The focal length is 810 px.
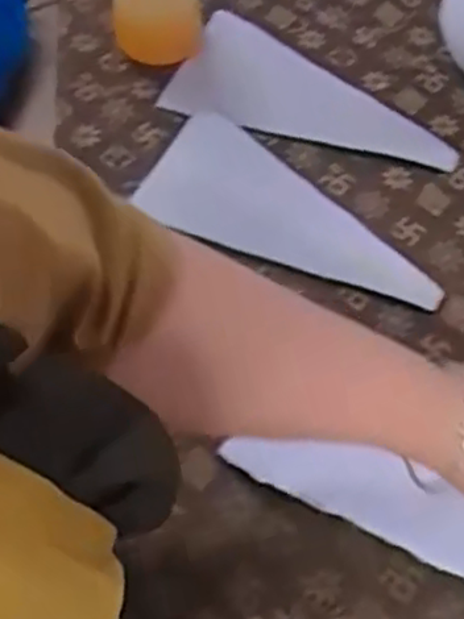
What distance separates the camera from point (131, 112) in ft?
2.033

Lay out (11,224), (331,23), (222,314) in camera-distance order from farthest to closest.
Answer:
(331,23) > (222,314) > (11,224)

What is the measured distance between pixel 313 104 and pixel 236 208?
0.103 metres

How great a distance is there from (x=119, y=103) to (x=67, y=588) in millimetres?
449

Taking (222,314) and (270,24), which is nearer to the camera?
(222,314)

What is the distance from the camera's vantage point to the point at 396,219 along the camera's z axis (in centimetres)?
59.4

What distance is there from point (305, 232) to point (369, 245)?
0.154ft

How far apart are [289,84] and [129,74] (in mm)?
130

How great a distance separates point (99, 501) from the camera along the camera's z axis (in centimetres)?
28.9

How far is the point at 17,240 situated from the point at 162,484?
0.332ft

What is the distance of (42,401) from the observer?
0.256 meters

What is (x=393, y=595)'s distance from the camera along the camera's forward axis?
1.627 ft

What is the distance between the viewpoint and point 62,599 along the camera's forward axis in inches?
9.60

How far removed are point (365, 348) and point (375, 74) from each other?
321 millimetres

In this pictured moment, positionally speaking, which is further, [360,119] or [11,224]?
[360,119]

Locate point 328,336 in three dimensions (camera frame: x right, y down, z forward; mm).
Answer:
(47, 13, 396)

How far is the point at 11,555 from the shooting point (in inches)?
9.19

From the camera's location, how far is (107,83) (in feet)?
2.076

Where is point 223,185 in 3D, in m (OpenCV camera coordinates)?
(-0.006, -0.092, 0.591)

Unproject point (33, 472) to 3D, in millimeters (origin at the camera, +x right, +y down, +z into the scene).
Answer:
(-60, 49, 257)

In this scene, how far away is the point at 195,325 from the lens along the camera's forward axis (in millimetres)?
362

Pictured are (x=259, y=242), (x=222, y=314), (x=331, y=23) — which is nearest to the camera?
(x=222, y=314)
